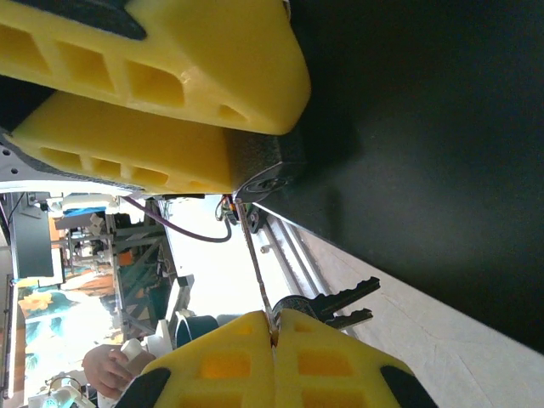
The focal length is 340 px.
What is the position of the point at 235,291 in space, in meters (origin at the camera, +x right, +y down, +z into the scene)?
(-0.061, 0.159, 0.616)

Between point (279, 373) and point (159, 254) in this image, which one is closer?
point (279, 373)

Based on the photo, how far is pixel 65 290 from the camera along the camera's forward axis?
3.370 metres

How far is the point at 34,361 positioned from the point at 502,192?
3.890 metres

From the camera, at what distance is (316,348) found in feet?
0.234

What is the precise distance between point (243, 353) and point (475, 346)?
0.750 feet

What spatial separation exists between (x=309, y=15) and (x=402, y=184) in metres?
0.047

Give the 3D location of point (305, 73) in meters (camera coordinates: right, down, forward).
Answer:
(0.009, -0.030, 0.077)

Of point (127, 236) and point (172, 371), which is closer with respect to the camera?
point (172, 371)

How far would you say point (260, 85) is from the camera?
6.6 centimetres

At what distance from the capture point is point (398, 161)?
6.1 centimetres

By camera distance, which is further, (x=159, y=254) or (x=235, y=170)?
(x=159, y=254)

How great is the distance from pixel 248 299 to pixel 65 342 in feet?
11.093

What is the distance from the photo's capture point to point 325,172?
0.258ft

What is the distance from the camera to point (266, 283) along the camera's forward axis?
0.492 meters

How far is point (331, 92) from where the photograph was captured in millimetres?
74

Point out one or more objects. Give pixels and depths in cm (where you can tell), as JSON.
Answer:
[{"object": "padlock", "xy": [263, 161], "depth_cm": 7.9}, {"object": "key", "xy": [254, 254]}]

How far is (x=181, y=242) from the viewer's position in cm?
92.7
